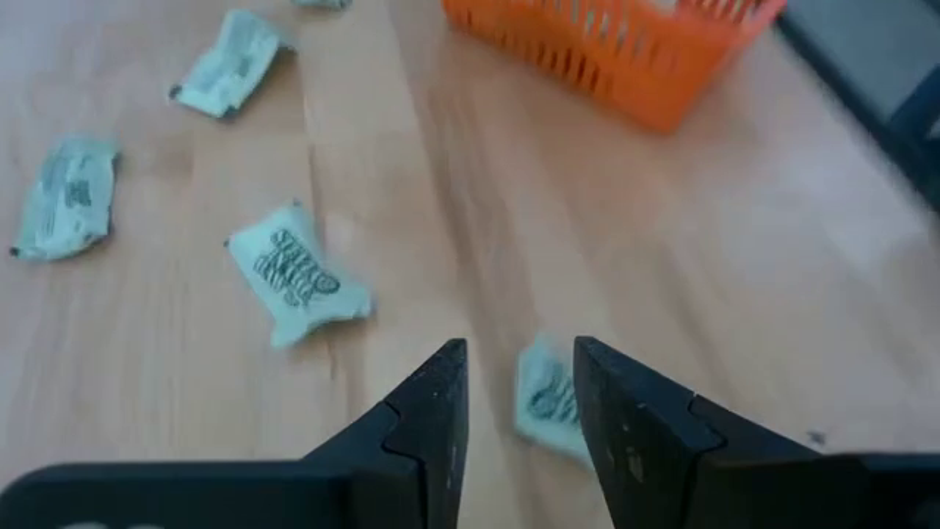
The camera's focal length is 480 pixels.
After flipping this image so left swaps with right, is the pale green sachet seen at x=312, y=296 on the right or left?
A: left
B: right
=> B
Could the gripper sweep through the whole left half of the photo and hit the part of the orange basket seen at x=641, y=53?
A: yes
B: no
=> B
